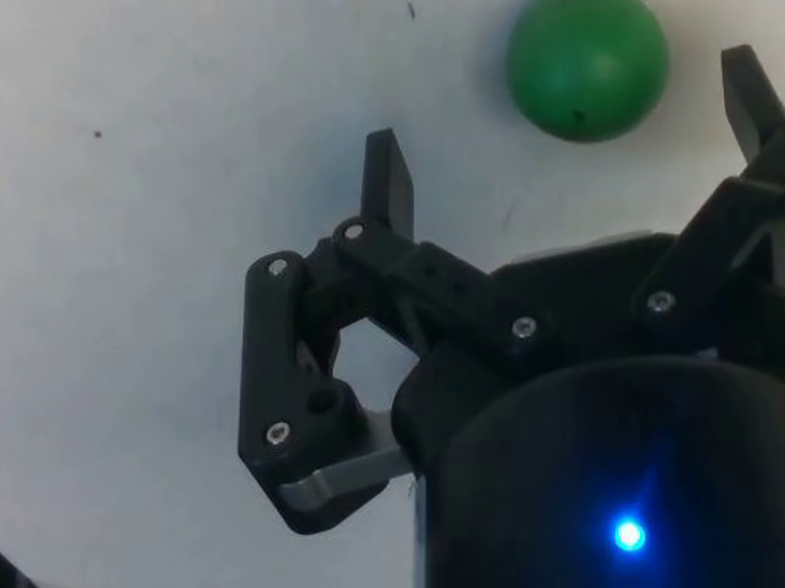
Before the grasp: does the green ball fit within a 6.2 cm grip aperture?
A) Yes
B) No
A
